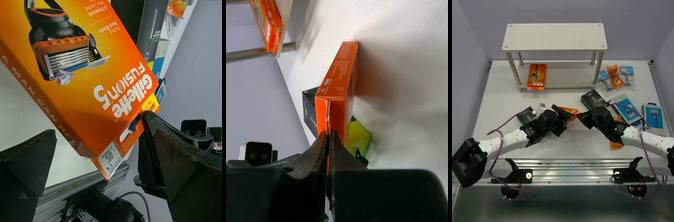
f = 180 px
Operator: How far off is the white table at pixel 428,68 from the black-and-lime-green razor box at pixel 359,136, in centimeters? Answer in a sentence.
Robot: They're about 16.5cm apart.
Operator: How far into the scene is the white table at pixel 428,68, counting from the camera, in centimeters? Answer in a sentence.
Robot: Its depth is about 19.9cm.
Operator: What is the range offset of the black-and-lime-green razor box at pixel 359,136 behind the orange cardboard Gillette razor box at pixel 342,87, in centimeters? Tell me briefly.
Robot: Estimated 16.0cm.
Operator: whether the point at 281,133 is farther from the viewer than the point at 445,77
Return a boolean.
Robot: true
Operator: Give me the depth of the point at 410,168. Use centimeters. Tell me briefly.
Robot: Maybe 27.1cm.
